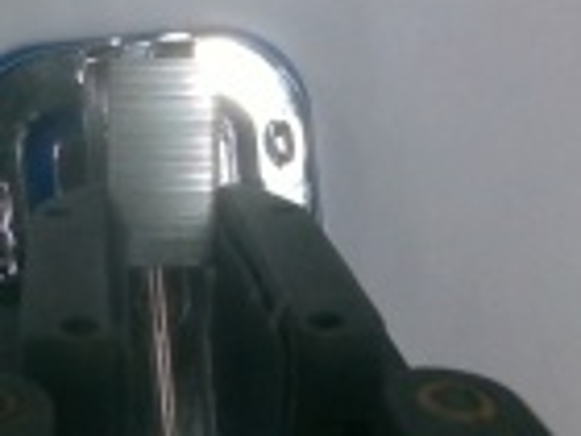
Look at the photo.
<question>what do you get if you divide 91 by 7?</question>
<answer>91 divided by 7 is 13.</answer>
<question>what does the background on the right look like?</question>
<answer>plain pale grey surface</answer>
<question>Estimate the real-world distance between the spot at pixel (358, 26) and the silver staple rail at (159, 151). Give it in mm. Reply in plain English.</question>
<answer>About 71 mm apart.</answer>
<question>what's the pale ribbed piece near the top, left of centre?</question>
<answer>looks like a strip of staples</answer>
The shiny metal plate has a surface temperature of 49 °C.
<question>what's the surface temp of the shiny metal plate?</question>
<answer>49 °C</answer>
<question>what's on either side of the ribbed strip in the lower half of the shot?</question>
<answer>dark gripper fingers</answer>
